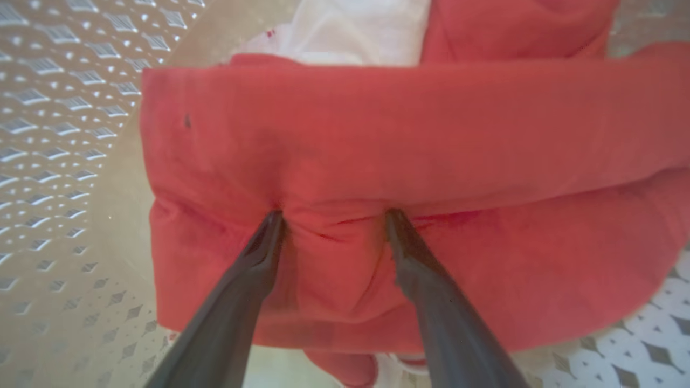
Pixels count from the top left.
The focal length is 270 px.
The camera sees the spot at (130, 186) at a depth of 13 cm.
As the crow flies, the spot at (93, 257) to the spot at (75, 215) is 3 cm.
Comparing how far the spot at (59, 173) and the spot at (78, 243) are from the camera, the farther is the spot at (78, 243).
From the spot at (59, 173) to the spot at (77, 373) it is 10 cm.
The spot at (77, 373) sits 12 cm from the camera.
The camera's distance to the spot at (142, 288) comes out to 15 cm.
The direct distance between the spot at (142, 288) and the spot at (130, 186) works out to 6 cm.
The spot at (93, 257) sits 14 cm from the camera.
